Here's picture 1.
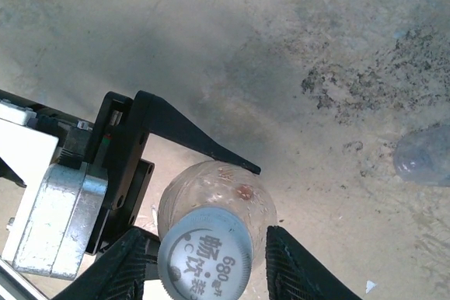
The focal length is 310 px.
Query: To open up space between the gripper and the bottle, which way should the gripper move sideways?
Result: left
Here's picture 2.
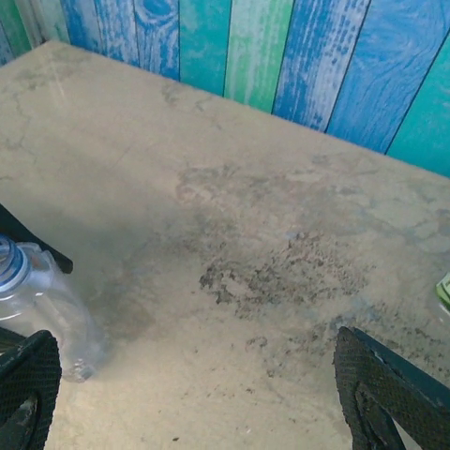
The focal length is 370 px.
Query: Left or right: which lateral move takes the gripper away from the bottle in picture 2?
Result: right
